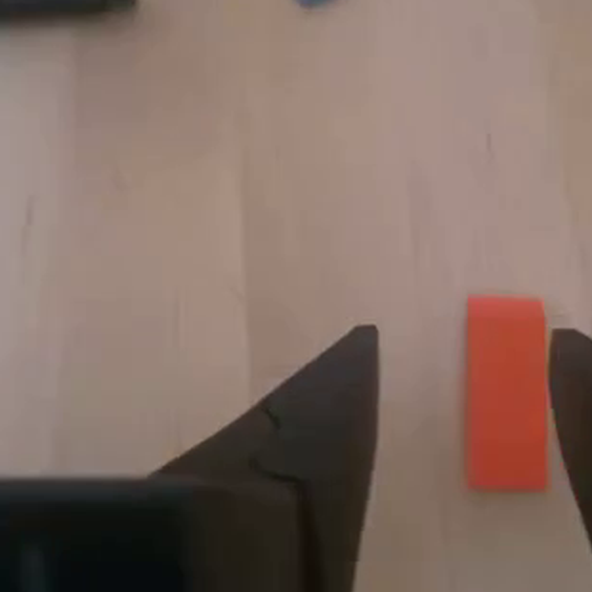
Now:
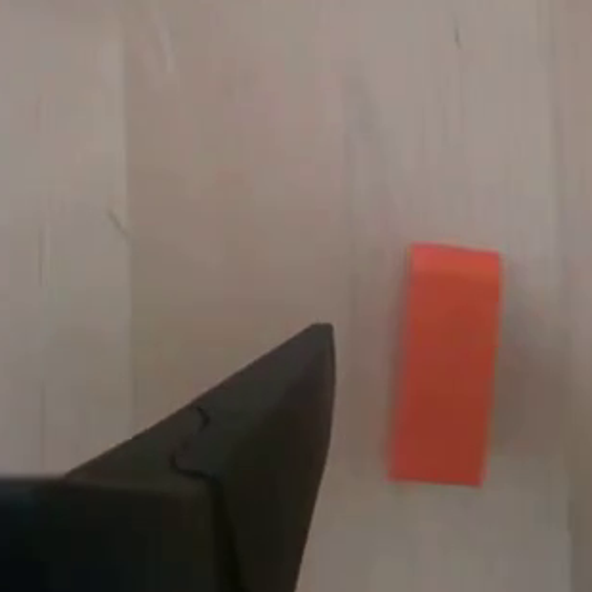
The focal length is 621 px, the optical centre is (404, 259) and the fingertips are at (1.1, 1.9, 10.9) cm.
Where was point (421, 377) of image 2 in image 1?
[487, 399]
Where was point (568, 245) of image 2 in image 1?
[589, 289]
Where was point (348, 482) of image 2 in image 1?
[436, 494]
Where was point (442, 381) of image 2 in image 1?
[505, 401]
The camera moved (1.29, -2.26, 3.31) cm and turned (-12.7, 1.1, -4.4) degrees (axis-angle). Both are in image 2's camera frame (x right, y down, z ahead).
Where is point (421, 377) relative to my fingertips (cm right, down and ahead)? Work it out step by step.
Same point in image 1: (487, 399)
Lens distortion: small
Without the rotation = (487, 399) rotated by (12.7, -1.1, 4.4) degrees = (467, 264)
Shift in y = 264 - 377 = -113 px
Pixels from centre = 264 - 259 = 5 px
Depth = (focal length * move down - pixels from centre * move ahead) / shift = (621 * (-2.26) - 5 * 3.31) / (-113) = (-1403.46 - 16.55) / (-113) = -1420.01 / (-113) = 12.6 cm
Right of the camera = (x - centre x) * depth / focal length = (421 - 404) * 12.6 / 621 = 0.3 cm
Down from the camera = (y - centre y) * depth / focal length = (377 - 259) * 12.6 / 621 = 2.4 cm
From the fingertips = (right, down, depth) - fingertips = (0.3, 2.4, 12.6) - (1.1, 1.9, 10.9) = (-0.8, 0.5, 1.7) cm
Between the fingers? maybe
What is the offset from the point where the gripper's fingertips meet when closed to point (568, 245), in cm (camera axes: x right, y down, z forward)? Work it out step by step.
Same point in image 1: (589, 289)
Lens distortion: small
Without the rotation = (589, 289) rotated by (12.7, -1.1, 4.4) degrees = (581, 164)
Shift in y = 164 - 245 = -81 px
Pixels from centre = 164 - 259 = -95 px
Depth = (focal length * move down - pixels from centre * move ahead) / shift = (621 * (-2.26) - (-95) * 3.31) / (-81) = (-1403.46 - (-314.45)) / (-81) = -1089.01 / (-81) = 13.4 cm
Right of the camera = (x - centre x) * depth / focal length = (568 - 404) * 13.4 / 621 = 3.5 cm
Down from the camera = (y - centre y) * depth / focal length = (245 - 259) * 13.4 / 621 = -0.3 cm
From the fingertips = (right, down, depth) - fingertips = (3.5, -0.3, 13.4) - (1.1, 1.9, 10.9) = (2.4, -2.2, 2.5) cm
Between the fingers? no
